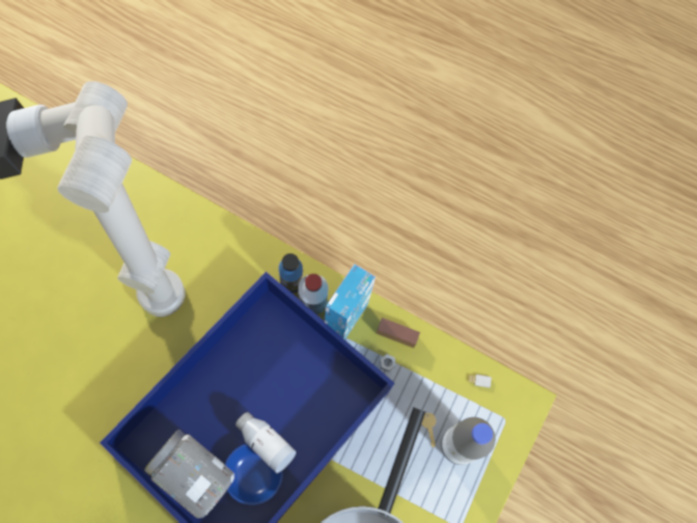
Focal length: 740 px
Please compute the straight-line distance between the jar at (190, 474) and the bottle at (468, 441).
0.44 m.
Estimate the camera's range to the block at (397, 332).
1.34 m.
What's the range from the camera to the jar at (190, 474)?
1.15 m.
